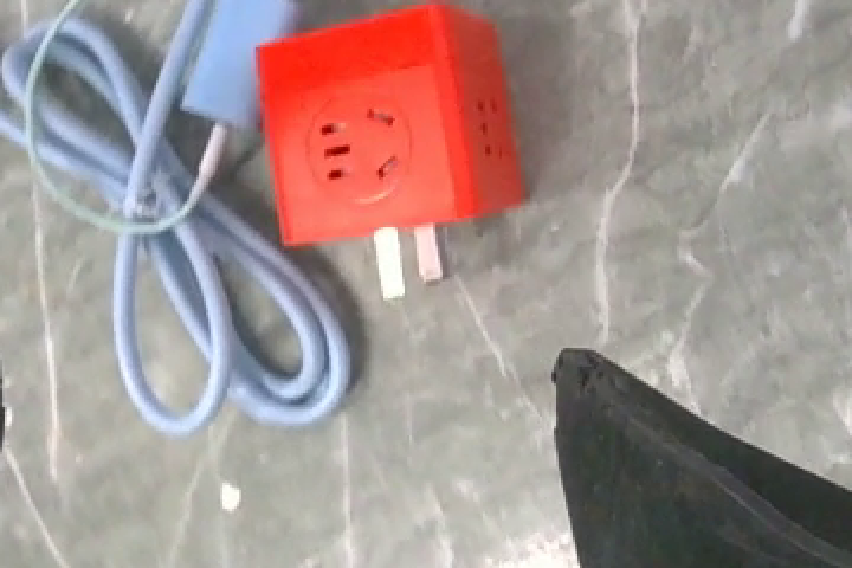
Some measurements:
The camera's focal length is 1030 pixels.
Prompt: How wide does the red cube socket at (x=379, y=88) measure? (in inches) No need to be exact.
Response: 3

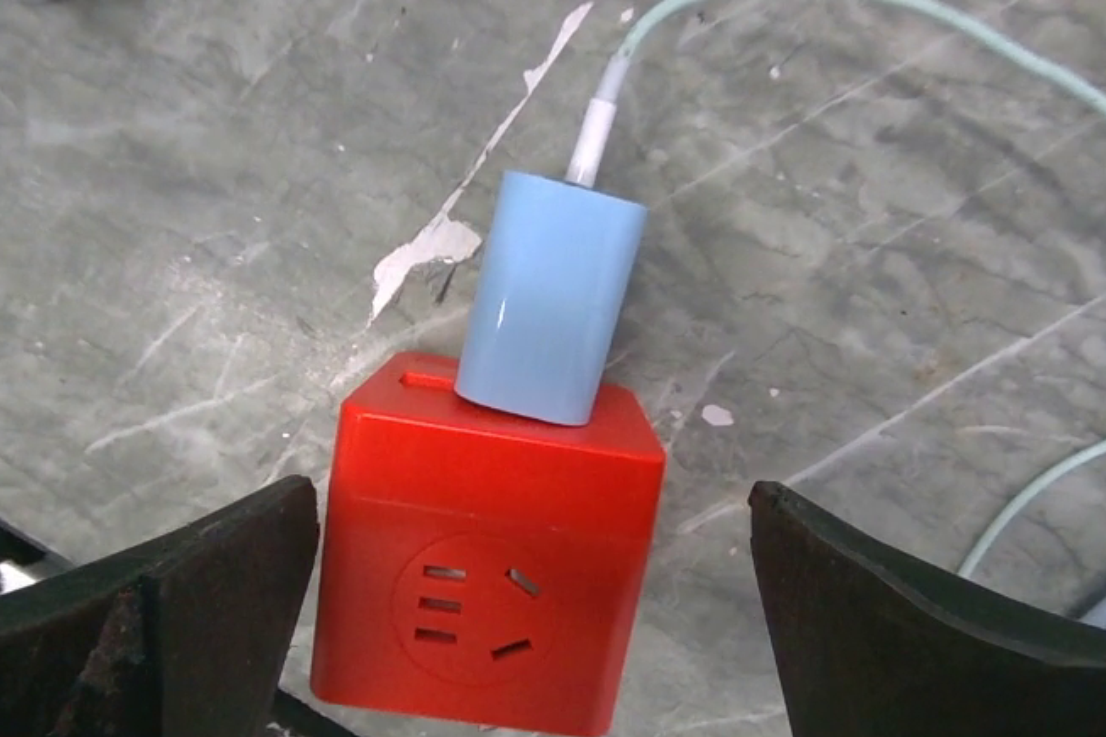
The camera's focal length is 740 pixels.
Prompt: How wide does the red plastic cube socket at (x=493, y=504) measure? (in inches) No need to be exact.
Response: 2

